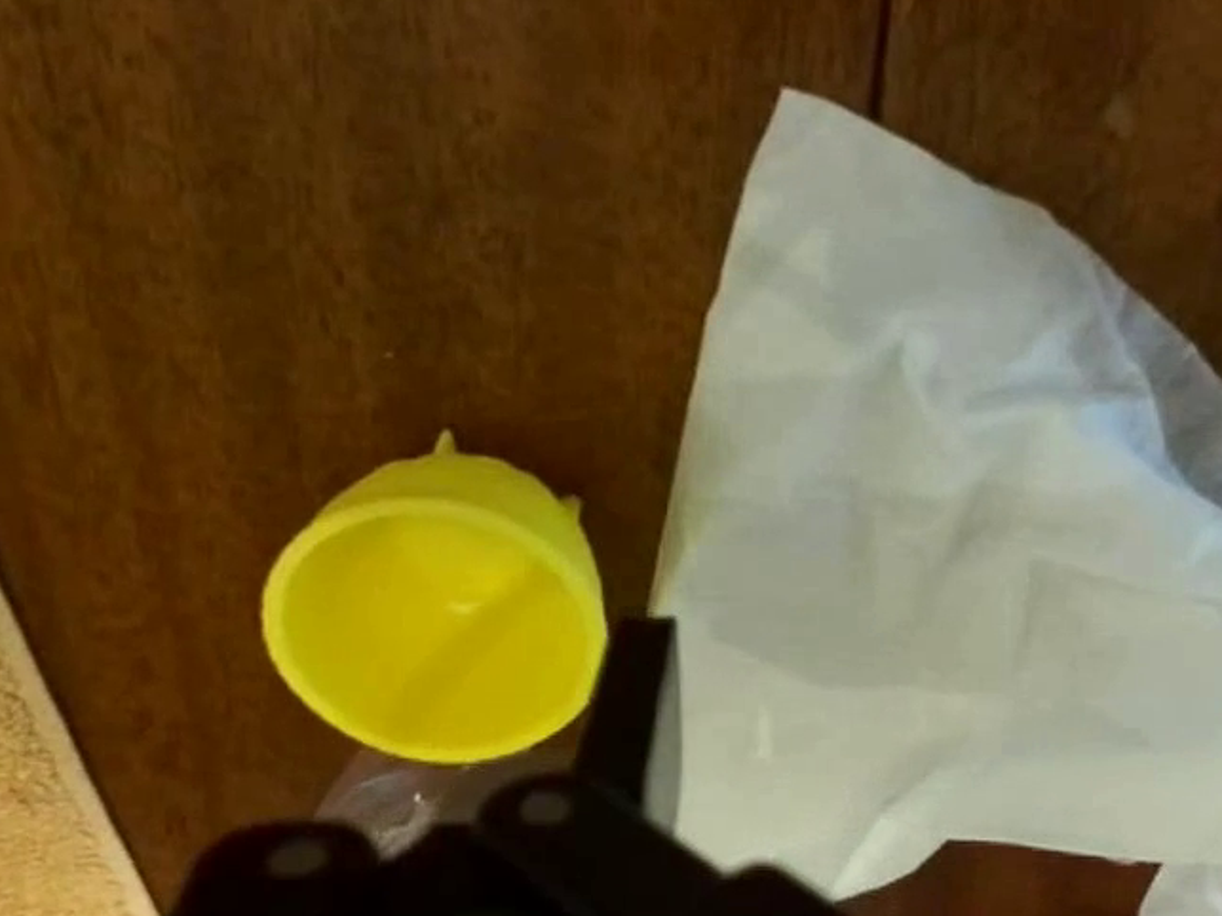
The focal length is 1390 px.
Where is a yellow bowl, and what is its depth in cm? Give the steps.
Location: (438, 633)
Opposite edges: (372, 745), (516, 469)
Apparent size = √((516 - 372)² + (745 - 469)²) = 311 px
True size ≈ 5.9 cm
Distance = focal length · true size / apparent size = 1390 · 5.9 / 311 = 26.4 cm
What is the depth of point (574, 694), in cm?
25.3
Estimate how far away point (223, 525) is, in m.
0.272
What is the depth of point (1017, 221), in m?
0.233
